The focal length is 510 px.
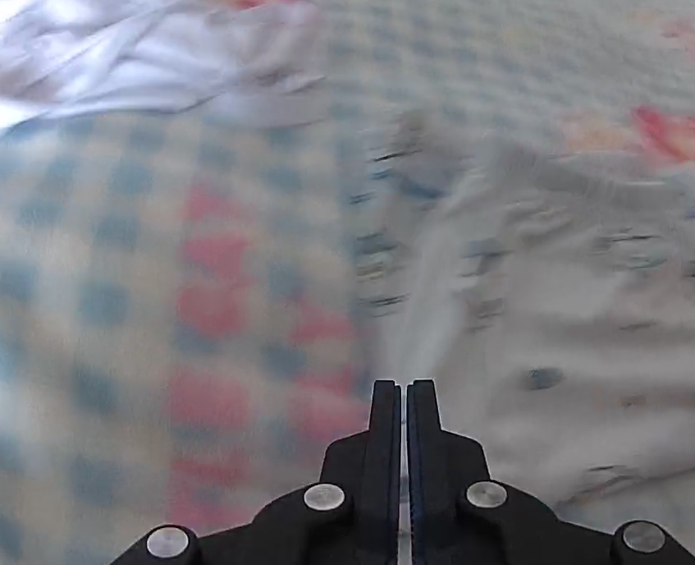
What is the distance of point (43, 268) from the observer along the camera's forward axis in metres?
0.155

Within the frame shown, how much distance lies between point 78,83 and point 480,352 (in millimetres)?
216

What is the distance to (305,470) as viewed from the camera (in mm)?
152

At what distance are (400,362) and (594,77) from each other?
329 millimetres

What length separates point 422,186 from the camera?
21.7cm

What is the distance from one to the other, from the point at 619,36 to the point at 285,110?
15.57 inches

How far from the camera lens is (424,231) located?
0.208 metres

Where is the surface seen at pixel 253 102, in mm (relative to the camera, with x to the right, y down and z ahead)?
(-48, -89, 241)

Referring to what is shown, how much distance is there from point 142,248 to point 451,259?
0.117m

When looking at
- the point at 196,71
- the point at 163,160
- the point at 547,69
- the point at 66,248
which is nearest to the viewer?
the point at 66,248

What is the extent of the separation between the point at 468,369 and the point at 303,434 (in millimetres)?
63

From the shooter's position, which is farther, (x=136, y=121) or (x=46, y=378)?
(x=136, y=121)

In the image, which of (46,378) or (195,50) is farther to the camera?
(195,50)

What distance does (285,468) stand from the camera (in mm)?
151

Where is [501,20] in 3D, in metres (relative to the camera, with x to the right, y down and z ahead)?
(0.126, -0.220, 0.372)

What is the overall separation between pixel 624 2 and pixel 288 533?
693mm

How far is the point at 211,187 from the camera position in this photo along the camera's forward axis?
200 mm

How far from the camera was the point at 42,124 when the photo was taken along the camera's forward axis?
0.195m

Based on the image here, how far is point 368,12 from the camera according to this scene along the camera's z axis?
33.6 cm

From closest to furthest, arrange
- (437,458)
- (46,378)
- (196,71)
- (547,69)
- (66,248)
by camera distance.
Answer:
(437,458) → (46,378) → (66,248) → (196,71) → (547,69)

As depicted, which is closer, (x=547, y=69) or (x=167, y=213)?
(x=167, y=213)

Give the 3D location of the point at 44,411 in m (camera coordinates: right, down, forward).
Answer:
(-0.096, 0.040, 0.135)

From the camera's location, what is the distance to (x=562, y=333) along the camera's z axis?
186mm
